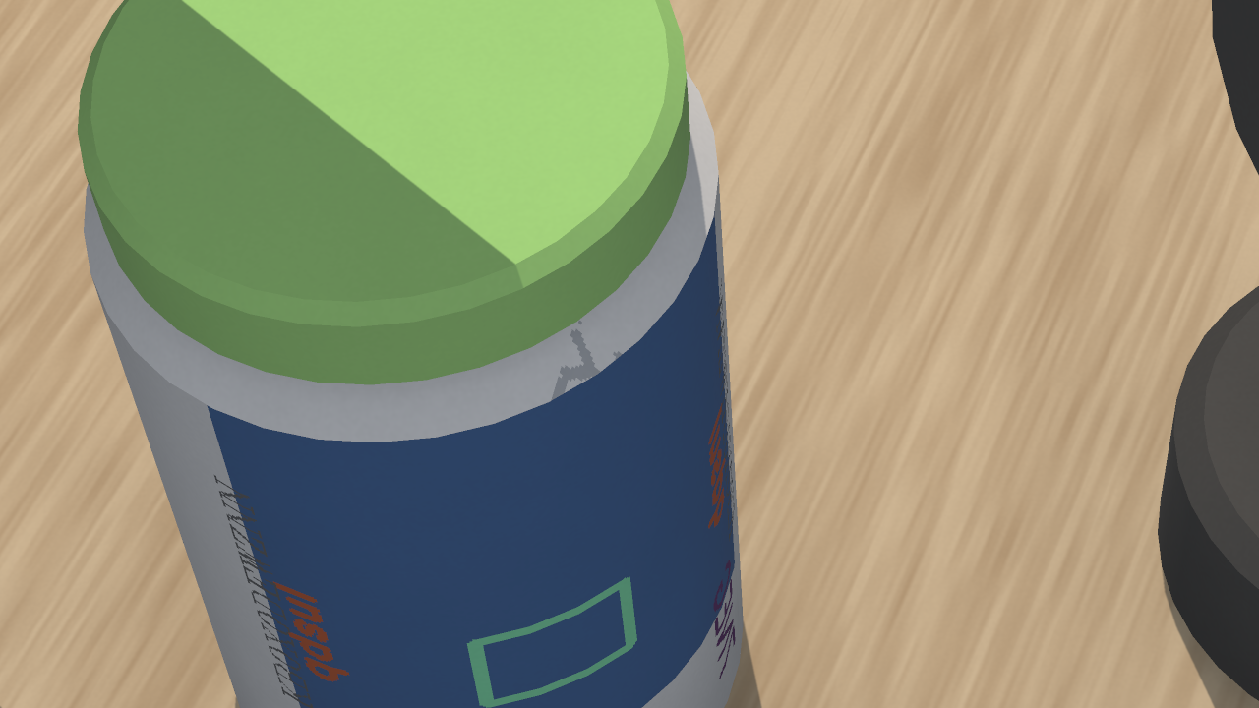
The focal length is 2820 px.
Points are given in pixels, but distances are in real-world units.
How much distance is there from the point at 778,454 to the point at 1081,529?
1.98 inches

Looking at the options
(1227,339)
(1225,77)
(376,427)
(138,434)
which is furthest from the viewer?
(138,434)

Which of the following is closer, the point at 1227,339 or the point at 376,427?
the point at 376,427

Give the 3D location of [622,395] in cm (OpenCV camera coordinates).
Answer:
(-0.1, 0.5, 33.9)

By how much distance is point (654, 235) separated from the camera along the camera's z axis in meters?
0.332

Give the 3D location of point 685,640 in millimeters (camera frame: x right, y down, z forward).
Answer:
(8, 40, 394)

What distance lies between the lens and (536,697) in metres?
0.378

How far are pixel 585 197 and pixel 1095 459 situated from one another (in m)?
0.160

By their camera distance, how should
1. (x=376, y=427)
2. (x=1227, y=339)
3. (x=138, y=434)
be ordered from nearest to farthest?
(x=376, y=427) < (x=1227, y=339) < (x=138, y=434)

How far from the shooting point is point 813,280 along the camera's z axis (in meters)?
0.480

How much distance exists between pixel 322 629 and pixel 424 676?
1.5cm

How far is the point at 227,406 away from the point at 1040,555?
16.2cm

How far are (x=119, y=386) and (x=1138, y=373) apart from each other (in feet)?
0.559

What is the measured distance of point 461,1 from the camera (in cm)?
34.1

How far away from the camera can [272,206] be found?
0.323m

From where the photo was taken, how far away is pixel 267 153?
1.077 feet

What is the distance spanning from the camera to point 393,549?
0.346 meters

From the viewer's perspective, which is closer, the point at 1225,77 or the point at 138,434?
the point at 1225,77

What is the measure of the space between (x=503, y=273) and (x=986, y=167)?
194 millimetres

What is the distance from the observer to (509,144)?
1.072 feet

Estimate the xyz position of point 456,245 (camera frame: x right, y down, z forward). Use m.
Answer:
(-0.019, -0.012, 0.318)

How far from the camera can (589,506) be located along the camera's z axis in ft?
1.149

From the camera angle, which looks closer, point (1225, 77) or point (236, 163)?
point (236, 163)
